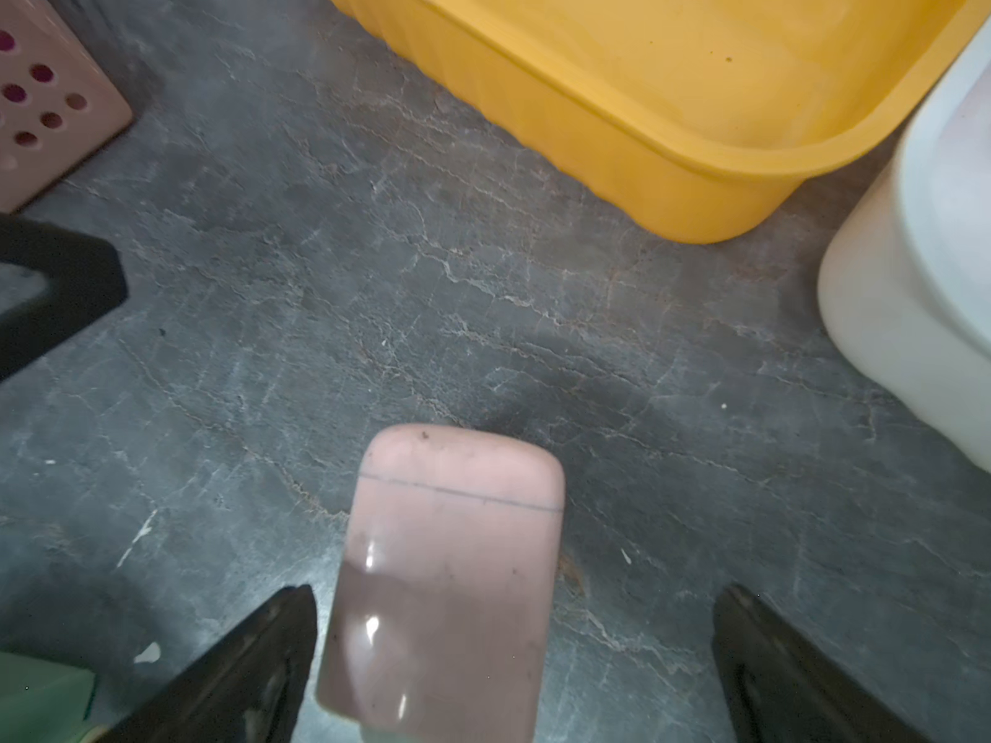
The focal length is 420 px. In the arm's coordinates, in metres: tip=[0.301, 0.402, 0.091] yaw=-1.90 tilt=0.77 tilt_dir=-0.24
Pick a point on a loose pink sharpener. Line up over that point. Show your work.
Loose pink sharpener: at (445, 579)
Going straight down, the gripper lands at: (514, 606)
Error right in the image ≈ -0.016 m
Error up in the image ≈ 0.005 m
Image right, in the arm's axes = (cos(yaw), sin(yaw)) = (cos(-1.90), sin(-1.90)) = (-0.323, -0.946)
Image up, in the arm's axes = (-sin(yaw), cos(yaw)) = (0.946, -0.323)
Move = error right × image right + error up × image up = -0.016 × (-0.323, -0.946) + 0.005 × (0.946, -0.323) = (0.010, 0.014) m
Target = tip + move = (0.301, 0.402) + (0.010, 0.014) = (0.311, 0.416) m
Length of the move = √(0.010² + 0.014²) = 0.017 m
Lined up before the move (within 0.02 m)? 0.017 < 0.02, so yes
